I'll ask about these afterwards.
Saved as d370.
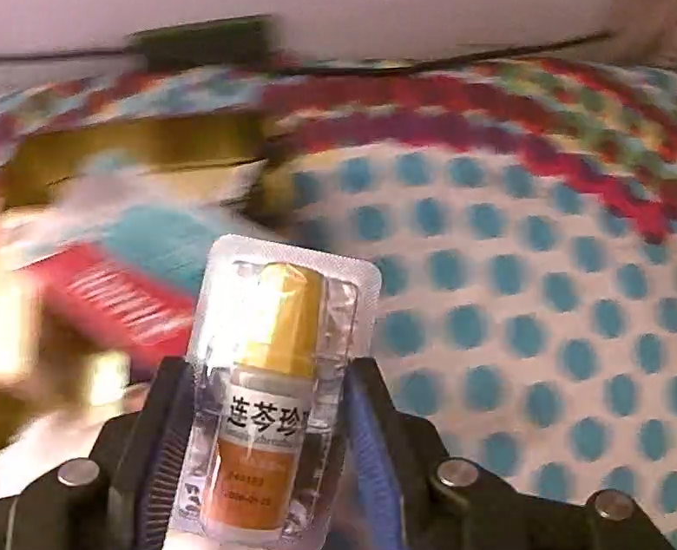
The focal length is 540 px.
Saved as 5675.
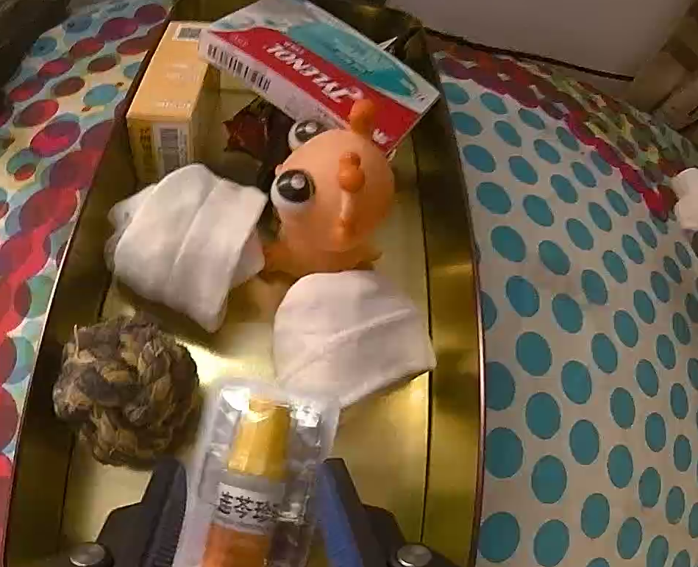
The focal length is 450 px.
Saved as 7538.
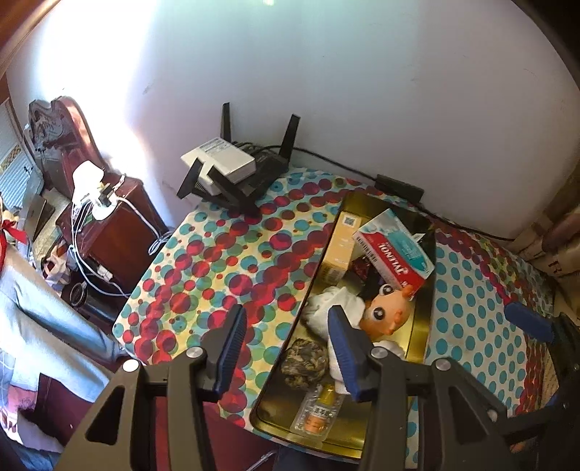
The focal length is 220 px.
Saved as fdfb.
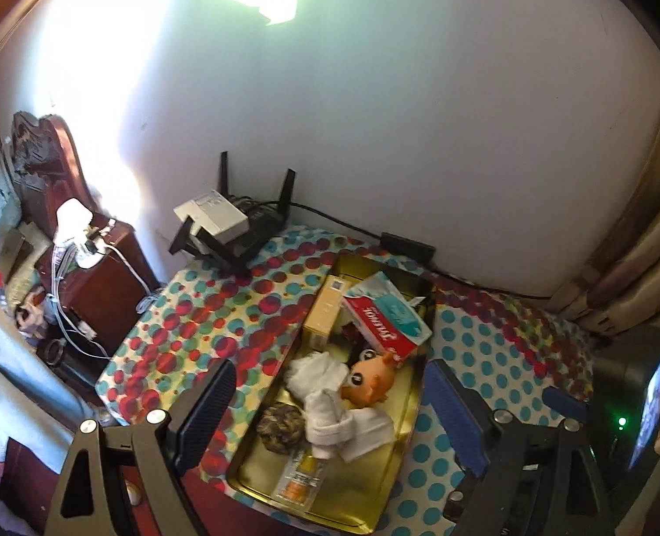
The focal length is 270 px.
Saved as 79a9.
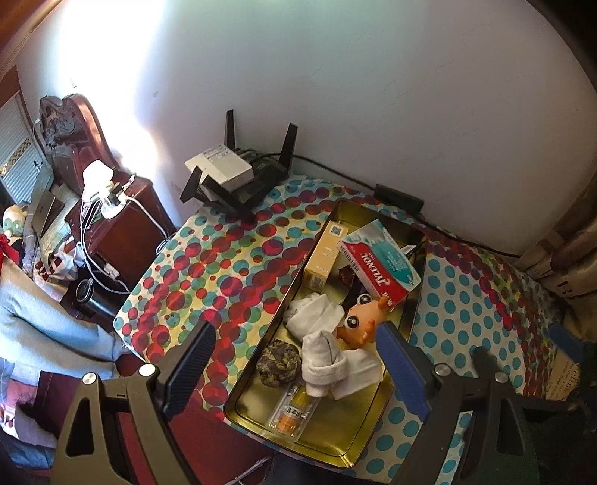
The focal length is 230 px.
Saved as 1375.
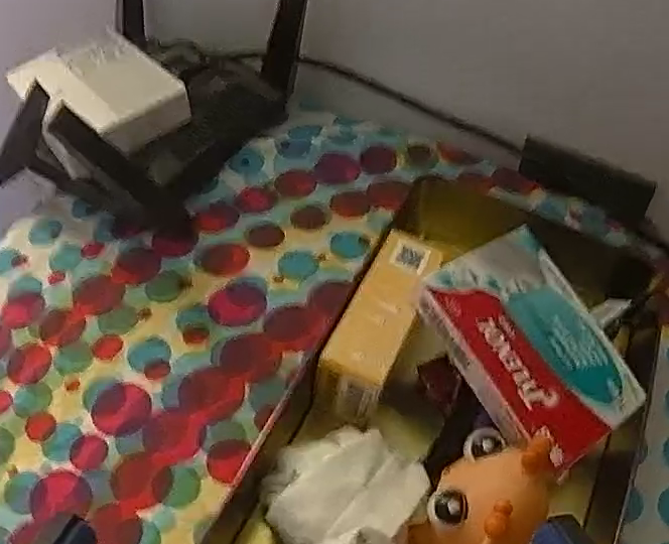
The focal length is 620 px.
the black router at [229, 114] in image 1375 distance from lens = 413 mm
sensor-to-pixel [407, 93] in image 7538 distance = 241 mm
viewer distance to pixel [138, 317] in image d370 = 200 mm
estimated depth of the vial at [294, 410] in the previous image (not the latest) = 213 mm
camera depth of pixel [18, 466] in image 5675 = 103 mm
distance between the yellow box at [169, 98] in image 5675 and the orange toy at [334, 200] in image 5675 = 96 mm
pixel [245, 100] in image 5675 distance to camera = 261 mm
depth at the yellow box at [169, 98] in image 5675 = 179 mm
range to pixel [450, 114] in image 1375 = 438 mm
